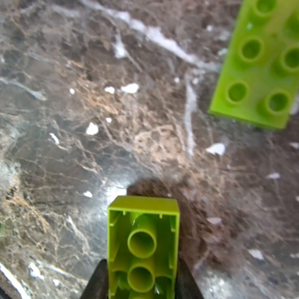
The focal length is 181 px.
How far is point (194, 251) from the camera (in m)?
0.10
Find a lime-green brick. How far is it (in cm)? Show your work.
Location: (143, 219)
Endpoints: (108, 258), (177, 258)
Span in the image = 177 − 108 = 69 px
Actual span ≈ 3.0 cm
Depth = focal length × actual span ÷ span in the image = 181 × 3.0 ÷ 69 = 7.9 cm
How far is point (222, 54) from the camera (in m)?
0.09
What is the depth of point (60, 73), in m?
0.11
